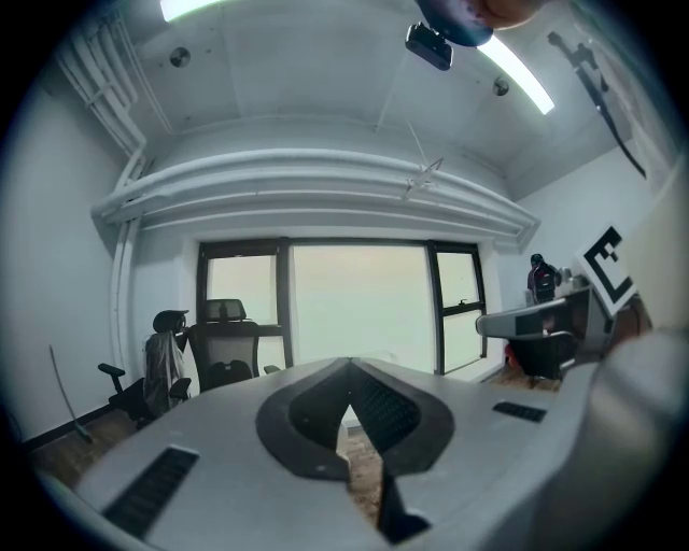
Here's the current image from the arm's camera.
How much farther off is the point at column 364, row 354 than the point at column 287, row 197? Around 0.29 meters deeper.
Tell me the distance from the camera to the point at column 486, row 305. About 1.92 meters.
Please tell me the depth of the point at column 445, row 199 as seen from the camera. 1.36 meters or so.
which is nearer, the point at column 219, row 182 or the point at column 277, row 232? The point at column 219, row 182, I think.
